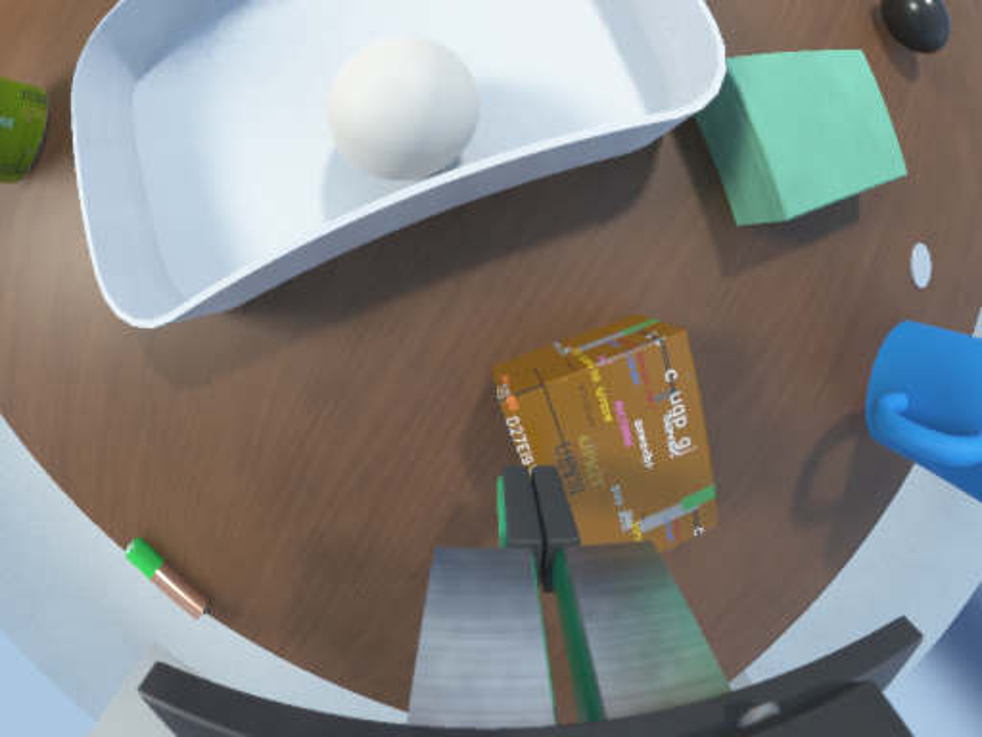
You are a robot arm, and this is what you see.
[INFO] fingertip approach distance the mug: 0.9 cm
[INFO] the tray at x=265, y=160 horizontal side vs hand: left
[INFO] lateral correction for the block at x=798, y=133: right by 8.5 cm
[INFO] claw tip to the box at x=616, y=430 distance: 2.6 cm
[INFO] the point at x=668, y=54 left-right offset relative to the gripper: right by 4.9 cm
[INFO] the coin lateral position vs fingertips: right by 20.5 cm
[INFO] TCP aim correction toward the ball at x=403, y=108: left by 2.7 cm / up by 8.6 cm
